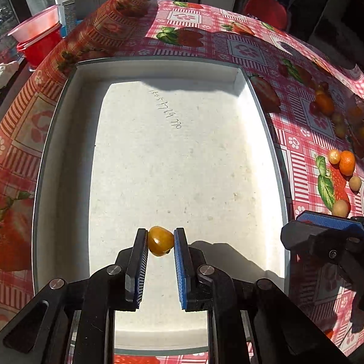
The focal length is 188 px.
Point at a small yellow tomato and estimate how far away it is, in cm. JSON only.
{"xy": [159, 240], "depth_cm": 11.2}
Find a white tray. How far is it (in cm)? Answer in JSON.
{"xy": [62, 148], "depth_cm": 17.2}
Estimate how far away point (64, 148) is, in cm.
17.5
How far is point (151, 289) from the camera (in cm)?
14.4
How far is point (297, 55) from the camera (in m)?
0.282
